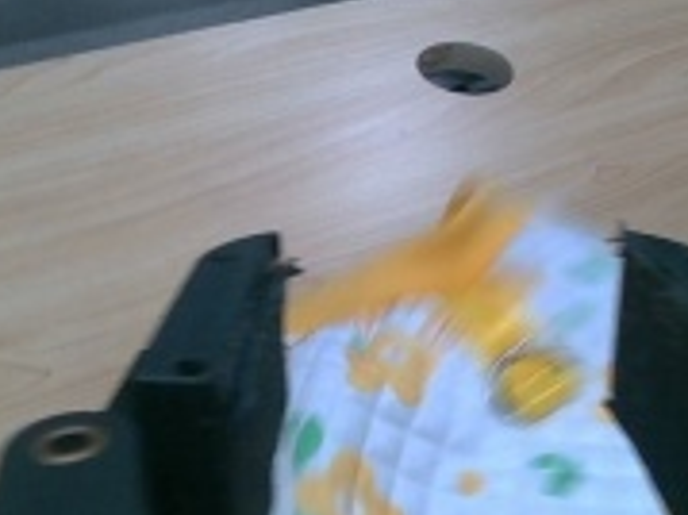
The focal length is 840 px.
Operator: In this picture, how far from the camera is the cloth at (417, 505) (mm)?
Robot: 198 mm.
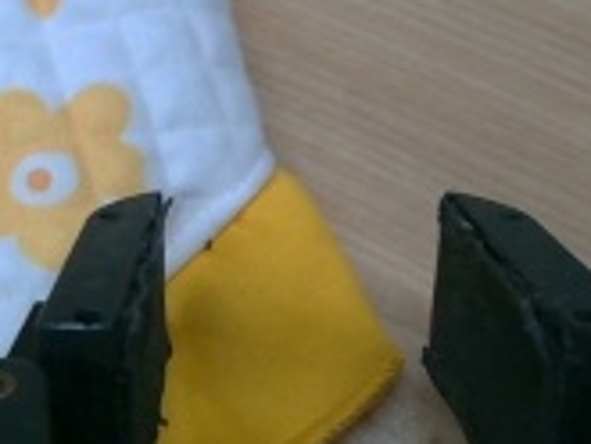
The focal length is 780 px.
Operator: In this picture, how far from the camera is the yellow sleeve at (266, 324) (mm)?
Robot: 112 mm.
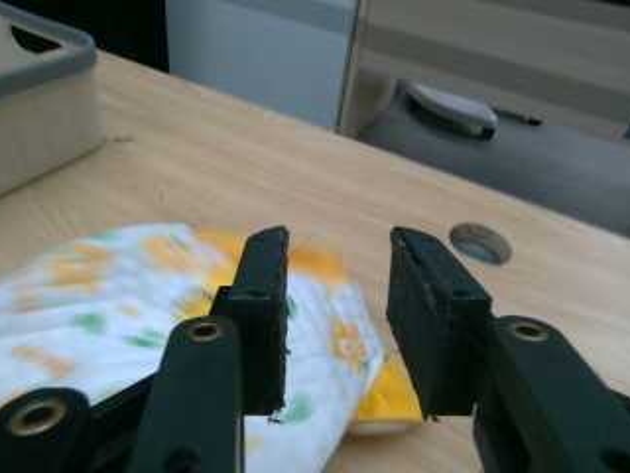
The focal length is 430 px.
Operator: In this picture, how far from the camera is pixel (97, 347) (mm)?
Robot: 188 mm.
